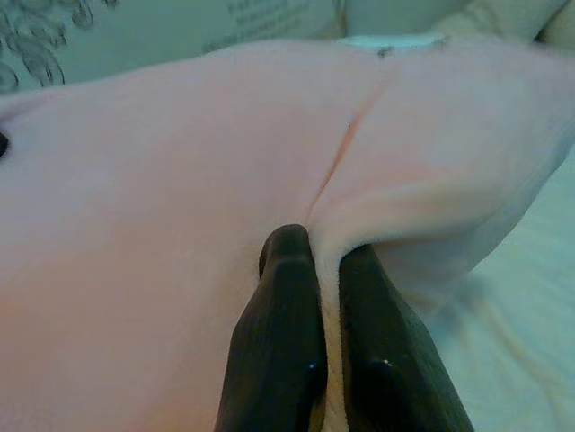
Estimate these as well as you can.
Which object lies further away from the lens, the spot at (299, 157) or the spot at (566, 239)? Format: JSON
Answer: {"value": "spot at (566, 239)"}
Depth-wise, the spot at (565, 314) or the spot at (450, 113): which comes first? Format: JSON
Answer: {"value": "spot at (450, 113)"}
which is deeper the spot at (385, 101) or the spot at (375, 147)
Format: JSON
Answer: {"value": "spot at (385, 101)"}
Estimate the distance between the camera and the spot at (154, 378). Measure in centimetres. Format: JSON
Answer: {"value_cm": 8}
